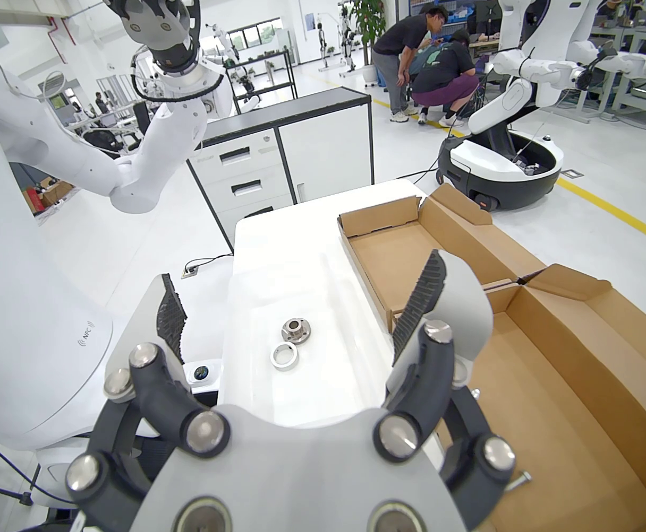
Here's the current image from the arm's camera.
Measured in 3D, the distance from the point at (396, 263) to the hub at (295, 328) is 10.5 in.
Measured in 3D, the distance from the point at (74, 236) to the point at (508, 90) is 154.9 in.
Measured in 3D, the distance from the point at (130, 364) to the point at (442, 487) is 3.4 in.
